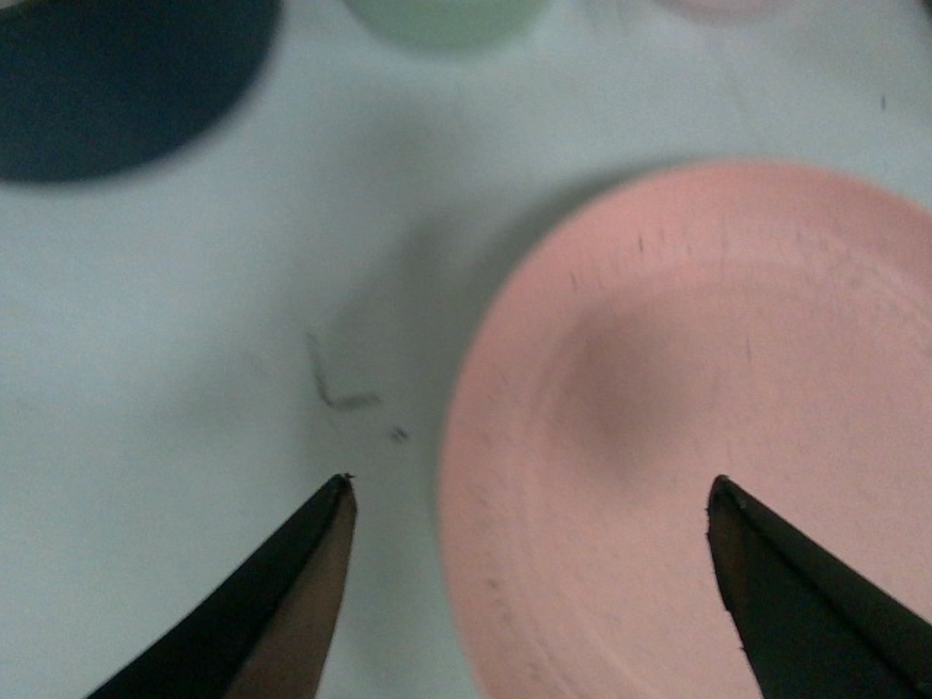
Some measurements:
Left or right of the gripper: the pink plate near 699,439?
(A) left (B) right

B

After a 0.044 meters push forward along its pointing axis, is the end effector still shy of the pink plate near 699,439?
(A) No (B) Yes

B

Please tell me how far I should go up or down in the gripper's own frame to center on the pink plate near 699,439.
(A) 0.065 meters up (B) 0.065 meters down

B

